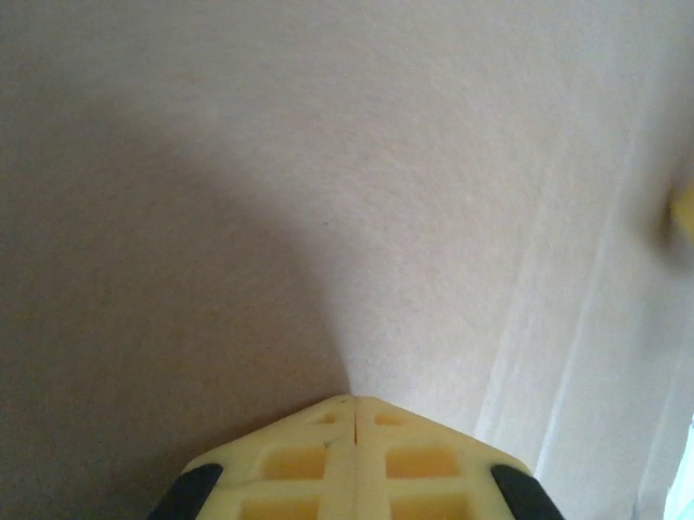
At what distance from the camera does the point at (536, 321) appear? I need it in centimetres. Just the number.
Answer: 15
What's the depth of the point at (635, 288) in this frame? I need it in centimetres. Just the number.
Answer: 20
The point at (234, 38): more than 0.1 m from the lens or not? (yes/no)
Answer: No
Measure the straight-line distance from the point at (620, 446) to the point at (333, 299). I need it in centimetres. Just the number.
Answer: 23
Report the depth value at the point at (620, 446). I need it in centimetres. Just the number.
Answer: 24
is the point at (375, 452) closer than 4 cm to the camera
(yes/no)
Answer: No
